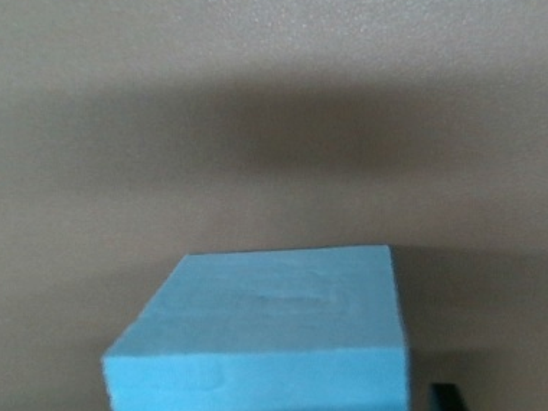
**Of the point at 339,247 and the blue block near 264,395, which has the smaller depth? Reply in plain English.**
Of the point at 339,247 and the blue block near 264,395, the shallower in depth is the blue block near 264,395.

**Estimate the distance between the camera and the point at 281,85. [centimeters] Reply in plain English.**
From where the picture was taken, the point at 281,85 is about 14.3 cm away.

**How much distance separates the camera from the point at 391,45 in centimeters? Reply in plain English.**
The distance from the camera to the point at 391,45 is 13.5 cm.

**Could you estimate how far the point at 188,185 is from the camera in centimeters? Reply in plain English.**
The point at 188,185 has a depth from the camera of 15.5 cm.

**Measure how far the blue block near 264,395 and the point at 281,85 are from each other. [centimeters] Reply in plain English.**
Measured in 3D, the distance from the blue block near 264,395 to the point at 281,85 is 7.5 cm.

**I'd like the distance from the camera to the point at 447,271. [centimeters] Reply in plain English.**
From the viewpoint of this photo, the point at 447,271 is 15.4 cm away.

**What's the distance from my viewpoint to the point at 146,139 in centimeters? Reply in plain English.**
The distance between the camera and the point at 146,139 comes out to 15.2 cm.

**Please tell me the depth of the point at 152,123 as seen from the camera. [centimeters] Reply in plain English.**
The depth of the point at 152,123 is 15.0 cm.

